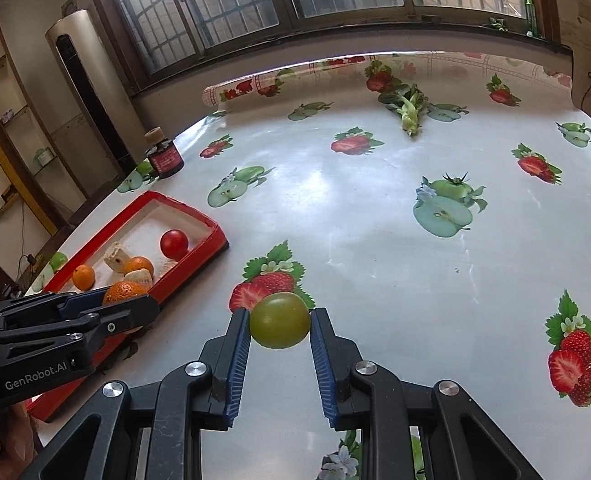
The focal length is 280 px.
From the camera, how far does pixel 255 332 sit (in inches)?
4.54

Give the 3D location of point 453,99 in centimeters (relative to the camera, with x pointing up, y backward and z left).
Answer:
(26.7, -42.3, -30.5)

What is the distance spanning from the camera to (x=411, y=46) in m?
0.938

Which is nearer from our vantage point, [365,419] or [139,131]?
[365,419]

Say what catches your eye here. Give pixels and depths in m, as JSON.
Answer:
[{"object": "green fruit", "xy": [280, 319], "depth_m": 0.112}]

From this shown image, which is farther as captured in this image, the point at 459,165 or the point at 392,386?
the point at 459,165

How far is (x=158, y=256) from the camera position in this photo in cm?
30.1

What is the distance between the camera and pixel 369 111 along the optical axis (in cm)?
44.9

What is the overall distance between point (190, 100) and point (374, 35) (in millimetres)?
1255

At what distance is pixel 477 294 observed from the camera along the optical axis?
178 millimetres

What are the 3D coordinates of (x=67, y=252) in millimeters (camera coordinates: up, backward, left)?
(-20, -371, 401)

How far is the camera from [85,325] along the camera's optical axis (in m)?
0.108

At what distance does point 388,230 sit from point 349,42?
3.986 feet

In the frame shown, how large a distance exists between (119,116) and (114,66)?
17.74 inches

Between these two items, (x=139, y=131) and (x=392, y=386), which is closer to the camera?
(x=392, y=386)

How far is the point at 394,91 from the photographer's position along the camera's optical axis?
0.431 metres

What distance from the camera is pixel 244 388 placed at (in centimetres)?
17.5

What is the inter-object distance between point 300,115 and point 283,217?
305mm
